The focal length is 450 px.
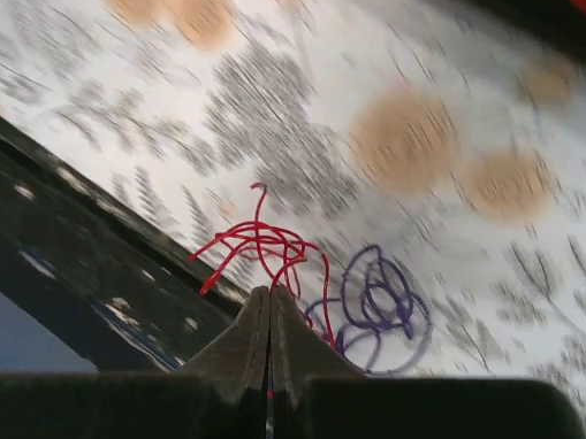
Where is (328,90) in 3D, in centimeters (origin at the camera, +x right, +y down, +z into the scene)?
(1.5, -5.3, 19.0)

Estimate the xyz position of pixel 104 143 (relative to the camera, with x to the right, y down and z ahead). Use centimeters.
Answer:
(-10.6, -4.3, 25.0)

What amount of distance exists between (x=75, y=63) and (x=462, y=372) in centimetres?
25.0

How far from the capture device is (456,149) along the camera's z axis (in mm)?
177

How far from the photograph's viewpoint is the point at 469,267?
0.619ft

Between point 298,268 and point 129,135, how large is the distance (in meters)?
0.115

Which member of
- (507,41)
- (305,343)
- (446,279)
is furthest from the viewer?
(446,279)

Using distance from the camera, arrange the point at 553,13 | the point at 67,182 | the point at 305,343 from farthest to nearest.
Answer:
the point at 67,182
the point at 553,13
the point at 305,343

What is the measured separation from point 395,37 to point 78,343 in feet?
0.964

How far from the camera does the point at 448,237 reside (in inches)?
7.42

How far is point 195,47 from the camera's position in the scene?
0.208 metres

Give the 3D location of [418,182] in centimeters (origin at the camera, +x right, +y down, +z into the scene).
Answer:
(5.1, -1.5, 18.6)

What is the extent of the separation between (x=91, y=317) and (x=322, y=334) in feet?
0.570

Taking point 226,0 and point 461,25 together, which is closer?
point 461,25

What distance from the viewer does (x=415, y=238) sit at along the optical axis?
0.638ft

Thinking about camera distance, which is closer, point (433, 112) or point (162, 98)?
point (433, 112)

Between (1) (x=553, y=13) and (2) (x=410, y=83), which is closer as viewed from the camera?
(1) (x=553, y=13)

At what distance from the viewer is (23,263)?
1.054 feet

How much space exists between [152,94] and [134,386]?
0.216 m

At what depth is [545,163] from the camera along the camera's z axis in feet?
0.544

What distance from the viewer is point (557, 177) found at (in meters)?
0.165

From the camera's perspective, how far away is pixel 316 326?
0.230 metres
